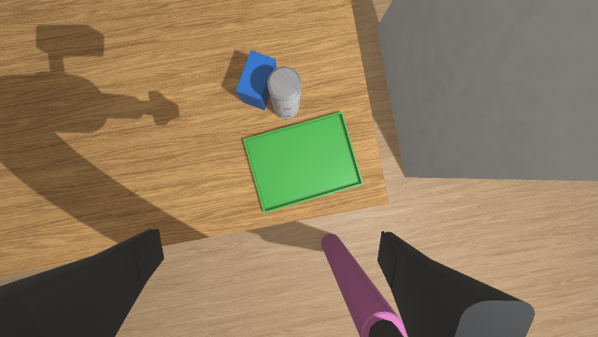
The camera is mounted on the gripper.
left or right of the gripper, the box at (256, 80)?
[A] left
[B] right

A

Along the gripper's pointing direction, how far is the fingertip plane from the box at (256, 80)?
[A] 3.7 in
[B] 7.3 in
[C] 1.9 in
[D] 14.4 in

D

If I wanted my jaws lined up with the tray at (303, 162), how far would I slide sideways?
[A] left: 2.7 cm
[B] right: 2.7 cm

B

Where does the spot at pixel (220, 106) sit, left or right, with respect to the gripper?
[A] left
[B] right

A

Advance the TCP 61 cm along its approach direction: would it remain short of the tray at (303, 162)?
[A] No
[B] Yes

A

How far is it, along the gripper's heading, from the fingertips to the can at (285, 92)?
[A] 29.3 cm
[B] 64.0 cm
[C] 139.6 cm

A

